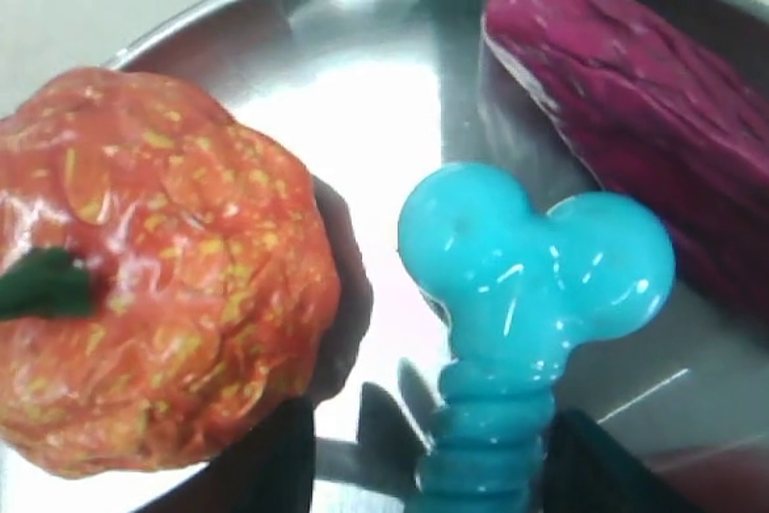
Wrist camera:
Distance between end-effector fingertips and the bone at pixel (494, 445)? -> 1.5 cm
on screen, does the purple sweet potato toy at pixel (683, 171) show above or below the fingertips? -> above
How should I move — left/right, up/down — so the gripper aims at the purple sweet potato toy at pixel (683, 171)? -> right by 5.1 cm, up by 5.1 cm
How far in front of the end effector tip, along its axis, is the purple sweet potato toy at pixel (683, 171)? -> 2.7 cm
